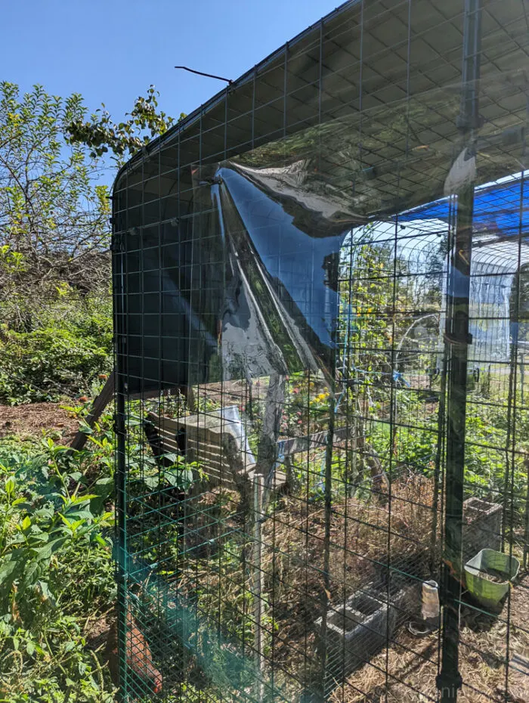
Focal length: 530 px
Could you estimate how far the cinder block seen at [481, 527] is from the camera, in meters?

2.217 m

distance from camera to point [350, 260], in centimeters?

226.8 cm

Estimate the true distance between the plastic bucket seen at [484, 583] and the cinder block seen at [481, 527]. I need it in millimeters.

233 mm

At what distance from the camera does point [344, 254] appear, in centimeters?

227.6 cm

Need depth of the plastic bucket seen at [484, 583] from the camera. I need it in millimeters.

2065 mm

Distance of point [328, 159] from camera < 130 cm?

no

